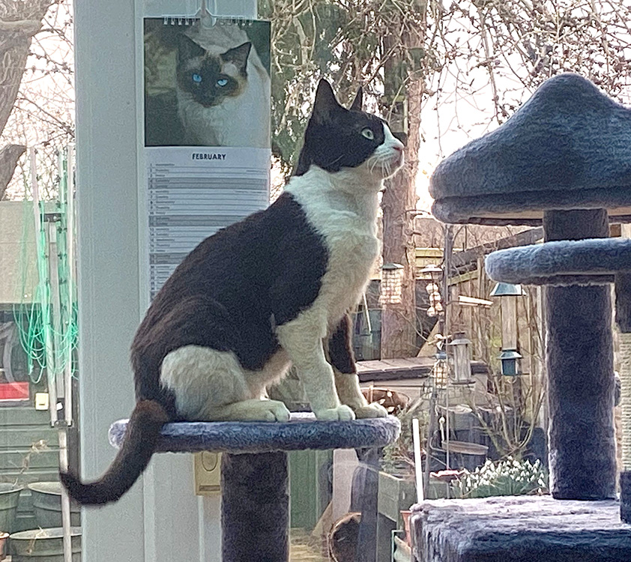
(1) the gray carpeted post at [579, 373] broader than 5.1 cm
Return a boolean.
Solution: true
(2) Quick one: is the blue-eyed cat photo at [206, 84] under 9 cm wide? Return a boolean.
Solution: false
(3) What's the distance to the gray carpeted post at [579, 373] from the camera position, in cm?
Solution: 179.9 cm
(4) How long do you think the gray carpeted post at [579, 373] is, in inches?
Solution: 13.5 in
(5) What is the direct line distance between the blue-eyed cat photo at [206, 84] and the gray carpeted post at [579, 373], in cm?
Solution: 58.5 cm
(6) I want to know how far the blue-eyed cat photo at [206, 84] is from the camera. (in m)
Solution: 1.898 m
